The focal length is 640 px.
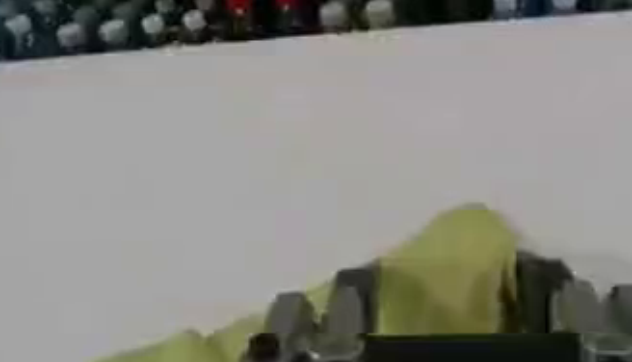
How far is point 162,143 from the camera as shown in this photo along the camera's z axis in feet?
1.022

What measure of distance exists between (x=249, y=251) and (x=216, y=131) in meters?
0.082

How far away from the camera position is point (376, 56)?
12.86 inches

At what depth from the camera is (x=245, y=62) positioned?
350mm

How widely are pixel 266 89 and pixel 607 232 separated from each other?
182 millimetres

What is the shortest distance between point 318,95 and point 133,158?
88mm

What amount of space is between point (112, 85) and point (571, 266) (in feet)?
0.854

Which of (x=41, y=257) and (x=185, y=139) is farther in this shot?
(x=185, y=139)

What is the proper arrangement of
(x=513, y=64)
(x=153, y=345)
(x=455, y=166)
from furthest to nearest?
1. (x=513, y=64)
2. (x=455, y=166)
3. (x=153, y=345)

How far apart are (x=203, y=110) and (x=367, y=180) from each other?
10.5 cm

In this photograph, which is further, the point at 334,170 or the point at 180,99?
the point at 180,99

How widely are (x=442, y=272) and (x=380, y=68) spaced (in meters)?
0.136

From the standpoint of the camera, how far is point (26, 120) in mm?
354

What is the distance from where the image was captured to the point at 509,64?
0.295 metres

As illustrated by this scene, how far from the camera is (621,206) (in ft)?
0.705

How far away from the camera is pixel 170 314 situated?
235 mm

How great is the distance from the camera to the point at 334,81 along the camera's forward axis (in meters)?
0.318

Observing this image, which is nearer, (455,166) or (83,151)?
(455,166)

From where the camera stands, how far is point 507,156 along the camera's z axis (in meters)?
0.248

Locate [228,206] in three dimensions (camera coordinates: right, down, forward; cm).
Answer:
(-3.4, 1.0, 26.8)

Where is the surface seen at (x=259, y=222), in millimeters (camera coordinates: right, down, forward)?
(-21, 16, 257)

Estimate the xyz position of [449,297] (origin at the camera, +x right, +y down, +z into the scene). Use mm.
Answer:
(44, 38, 206)

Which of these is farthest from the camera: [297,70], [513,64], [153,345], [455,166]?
[297,70]
